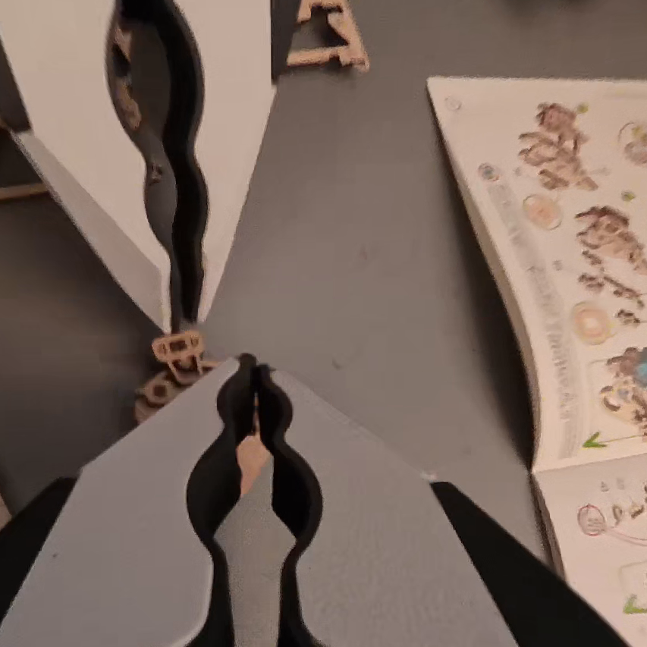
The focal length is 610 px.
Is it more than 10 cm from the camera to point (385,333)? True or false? true
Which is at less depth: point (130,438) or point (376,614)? point (376,614)
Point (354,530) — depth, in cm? 8.3
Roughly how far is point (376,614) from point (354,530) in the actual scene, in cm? 1.4
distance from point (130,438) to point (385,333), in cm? 12.1
